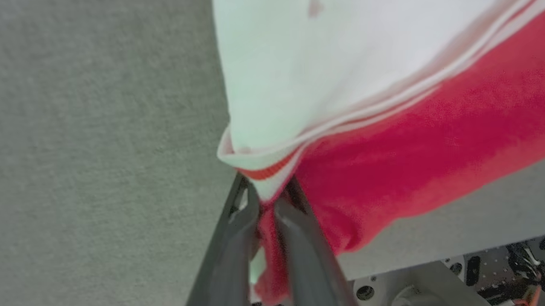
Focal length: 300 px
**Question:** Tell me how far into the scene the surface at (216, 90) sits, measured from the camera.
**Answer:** It's roughly 11.6 centimeters from the lens.

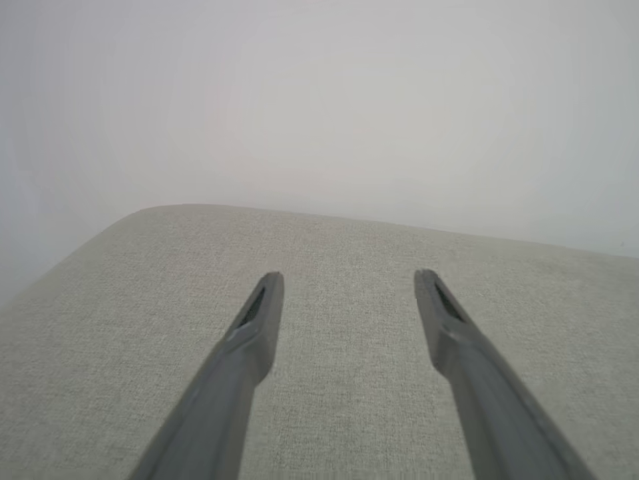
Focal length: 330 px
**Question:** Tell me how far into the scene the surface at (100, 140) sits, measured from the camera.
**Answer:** It's roughly 62.4 centimeters from the lens.

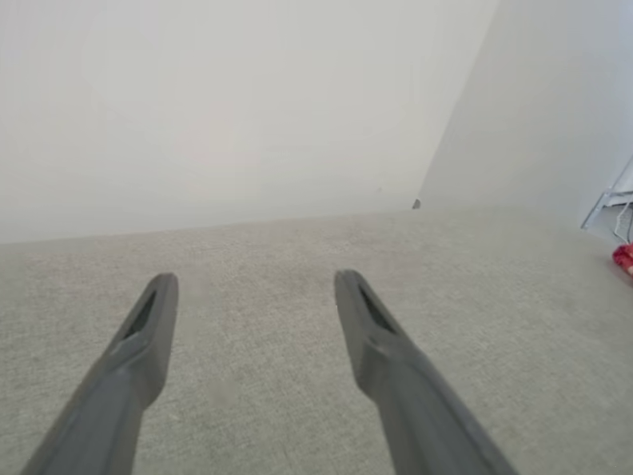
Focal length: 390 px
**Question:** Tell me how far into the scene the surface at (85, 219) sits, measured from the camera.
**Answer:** It's roughly 41.5 centimeters from the lens.

